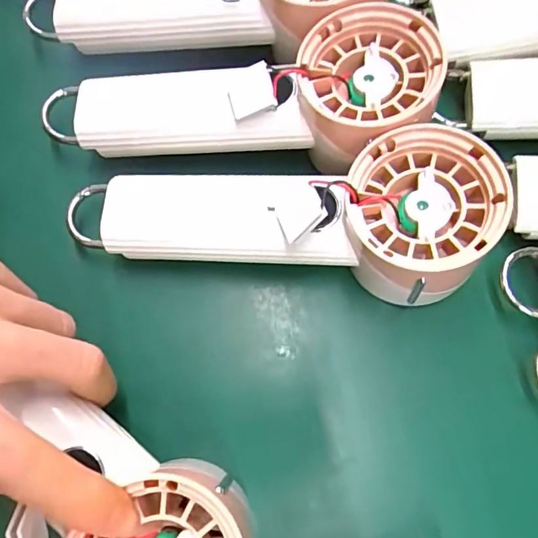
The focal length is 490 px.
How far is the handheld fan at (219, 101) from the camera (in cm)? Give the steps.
Edges: (55, 139), (438, 33)
Physical size ≈ 19.5 cm
Size in the image = √((438 - 55)² + (139 - 33)²) = 397 px
Depth = focal length × physical size / size in the image = 490 × 19.5 / 397 = 24.1 cm
